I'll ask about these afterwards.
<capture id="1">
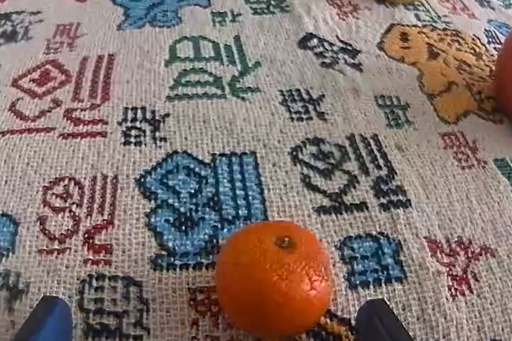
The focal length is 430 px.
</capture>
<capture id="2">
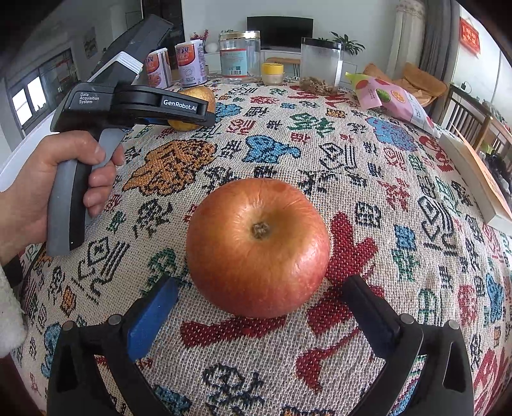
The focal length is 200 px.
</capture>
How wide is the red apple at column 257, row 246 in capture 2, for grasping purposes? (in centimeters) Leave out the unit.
5.9
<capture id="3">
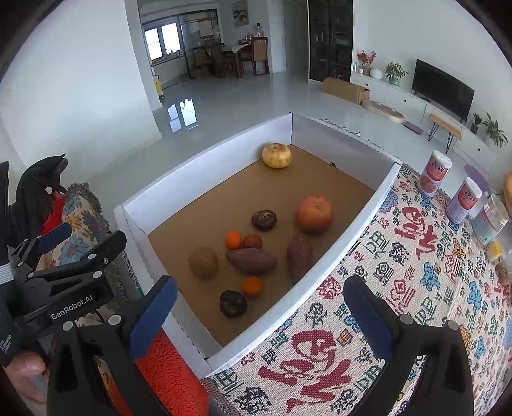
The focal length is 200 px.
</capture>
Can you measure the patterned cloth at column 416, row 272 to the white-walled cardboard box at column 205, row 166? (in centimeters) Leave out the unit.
47.0
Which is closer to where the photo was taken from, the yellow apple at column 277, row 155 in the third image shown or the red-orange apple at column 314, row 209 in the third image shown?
red-orange apple
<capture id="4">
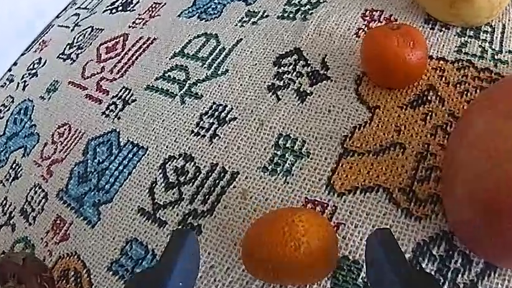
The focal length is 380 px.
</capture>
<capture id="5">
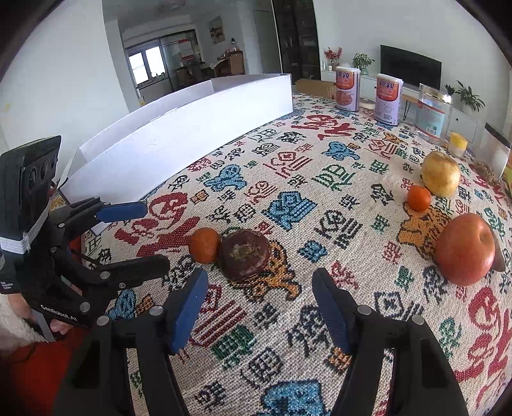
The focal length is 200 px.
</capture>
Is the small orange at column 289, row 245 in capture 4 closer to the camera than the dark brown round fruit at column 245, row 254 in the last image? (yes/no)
yes
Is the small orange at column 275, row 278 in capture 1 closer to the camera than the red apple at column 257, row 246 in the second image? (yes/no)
no
